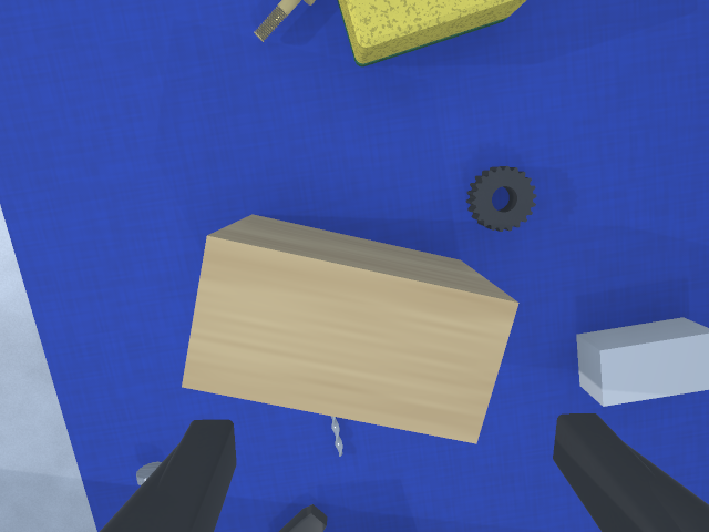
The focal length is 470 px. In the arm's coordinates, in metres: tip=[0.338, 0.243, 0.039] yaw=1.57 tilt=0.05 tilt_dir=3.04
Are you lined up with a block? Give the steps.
Block: at (347, 328)
Spot straight below the gripper: (373, 331)
Gap right in the image ≈ -0.009 m
Gap up in the image ≈ 0.001 m
Image right, in the arm's axes = (cos(yaw), sin(yaw)) = (cos(1.57), sin(1.57)) = (0.001, 1.000)
Image up, in the arm's axes = (-sin(yaw), cos(yaw)) = (-1.000, 0.001)
Move = gap right × image right + gap up × image up = -0.009 × (0.001, 1.000) + 0.001 × (-1.000, 0.001) = (-0.001, -0.009) m
New position = tip + move = (0.338, 0.243) + (-0.001, -0.009) = (0.337, 0.234) m
Distance to move = √((-0.001)² + (-0.009)²) = 0.009 m
Lined up (within 0.02 m)? 0.009 < 0.02, so yes
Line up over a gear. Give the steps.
Gear: at (515, 200)
Spot straight below the gripper: (373, 331)
Gap right in the image ≈ 0.072 m
Gap up in the image ≈ 0.039 m
Image right, in the arm's axes = (cos(yaw), sin(yaw)) = (cos(1.57), sin(1.57)) = (0.001, 1.000)
Image up, in the arm's axes = (-sin(yaw), cos(yaw)) = (-1.000, 0.001)
Move = gap right × image right + gap up × image up = 0.072 × (0.001, 1.000) + 0.039 × (-1.000, 0.001) = (-0.039, 0.072) m
New position = tip + move = (0.338, 0.243) + (-0.039, 0.072) = (0.299, 0.315) m
Distance to move = √((-0.039)² + 0.072²) = 0.082 m
Lined up before moving (within 0.02 m)? 0.082 ≥ 0.02, so no
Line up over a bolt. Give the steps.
Bolt: at (277, 17)
Spot straight below the gripper: (373, 331)
Gap right in the image ≈ -0.037 m
Gap up in the image ≈ 0.119 m
Image right, in the arm's axes = (cos(yaw), sin(yaw)) = (cos(1.57), sin(1.57)) = (0.001, 1.000)
Image up, in the arm's axes = (-sin(yaw), cos(yaw)) = (-1.000, 0.001)
Move = gap right × image right + gap up × image up = -0.037 × (0.001, 1.000) + 0.119 × (-1.000, 0.001) = (-0.119, -0.037) m
New position = tip + move = (0.338, 0.243) + (-0.119, -0.037) = (0.219, 0.206) m
Distance to move = √((-0.119)² + (-0.037)²) = 0.125 m
Lined up before moving (within 0.02 m)? 0.125 ≥ 0.02, so no
